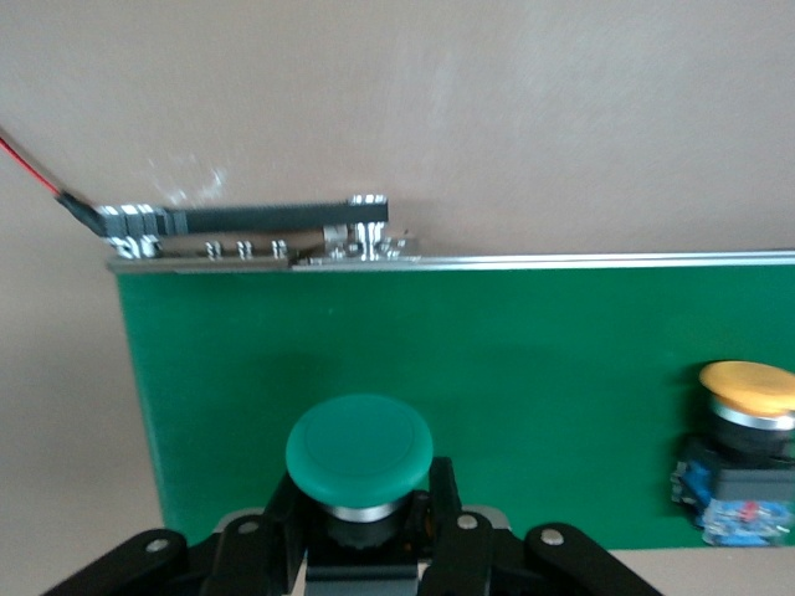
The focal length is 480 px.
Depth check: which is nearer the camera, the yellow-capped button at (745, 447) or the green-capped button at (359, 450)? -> The green-capped button sits closer.
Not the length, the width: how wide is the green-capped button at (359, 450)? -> roughly 40 millimeters
